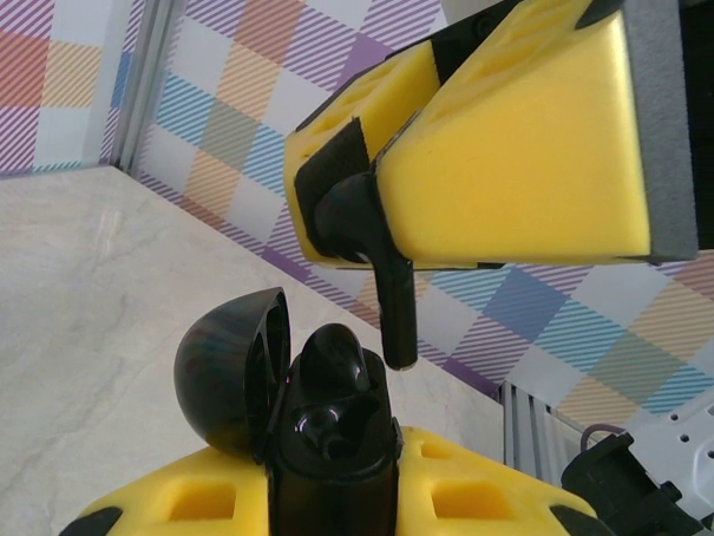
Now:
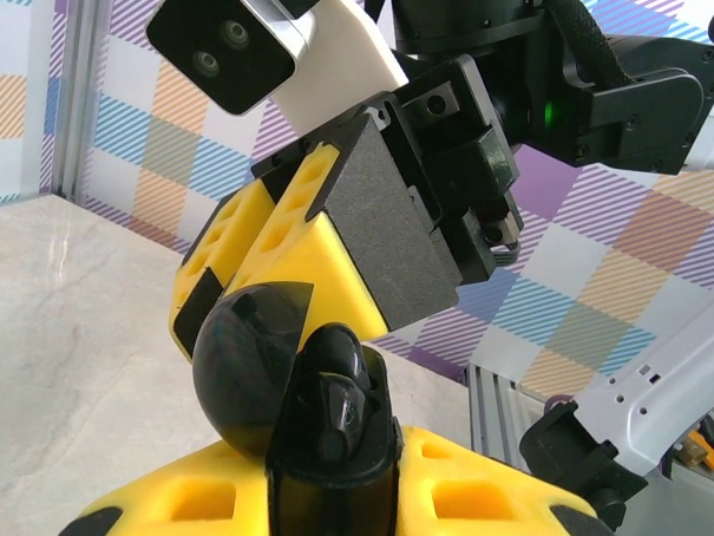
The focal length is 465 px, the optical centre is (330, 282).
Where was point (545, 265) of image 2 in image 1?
[599, 289]
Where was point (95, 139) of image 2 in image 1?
[157, 117]
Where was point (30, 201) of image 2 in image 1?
[89, 170]
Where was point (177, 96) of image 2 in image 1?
[244, 80]
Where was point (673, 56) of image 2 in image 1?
out of view
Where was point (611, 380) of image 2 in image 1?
[673, 417]
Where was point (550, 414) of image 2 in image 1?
[601, 446]
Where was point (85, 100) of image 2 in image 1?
[153, 78]
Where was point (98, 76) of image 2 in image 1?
[168, 55]
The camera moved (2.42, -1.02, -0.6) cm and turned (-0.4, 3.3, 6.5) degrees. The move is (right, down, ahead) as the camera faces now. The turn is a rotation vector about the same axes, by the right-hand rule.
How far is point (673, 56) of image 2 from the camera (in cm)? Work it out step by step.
In image 1: out of view, so can't triangulate
Depth ≈ 20.2 cm
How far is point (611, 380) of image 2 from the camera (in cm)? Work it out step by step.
In image 1: (673, 417)
Lens distortion: small
With the camera's turn undone = (673, 417) rotated by (0.4, -3.3, -6.5) degrees = (645, 372)
Parallax in x = 645 - 611 = 34 px
Pixels from centre = 645 - 330 = 315 px
Depth = (focal length · move right - pixels from centre · move ahead) / parallax = (465 · 2.42 - 315 · (-0.6)) / 34 = (1125.3 - (-189)) / 34 = 1314.3 / 34 = 38.7 cm
